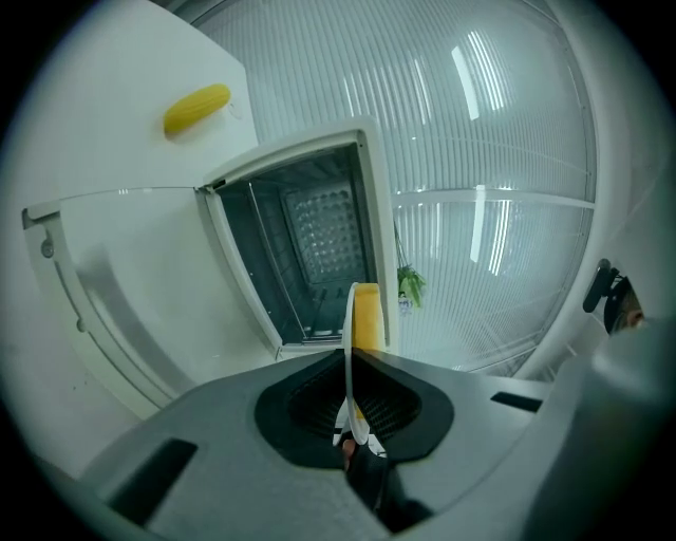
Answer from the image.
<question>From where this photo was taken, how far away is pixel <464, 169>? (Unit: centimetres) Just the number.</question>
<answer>35.4</answer>
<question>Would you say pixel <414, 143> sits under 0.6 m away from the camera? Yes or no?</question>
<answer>Yes.</answer>
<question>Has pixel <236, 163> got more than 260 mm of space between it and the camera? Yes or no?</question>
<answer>No.</answer>
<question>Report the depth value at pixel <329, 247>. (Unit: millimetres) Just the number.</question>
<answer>466</answer>
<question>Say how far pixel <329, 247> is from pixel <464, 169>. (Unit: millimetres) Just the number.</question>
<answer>473</answer>
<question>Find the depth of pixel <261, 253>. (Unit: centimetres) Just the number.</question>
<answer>26.2</answer>
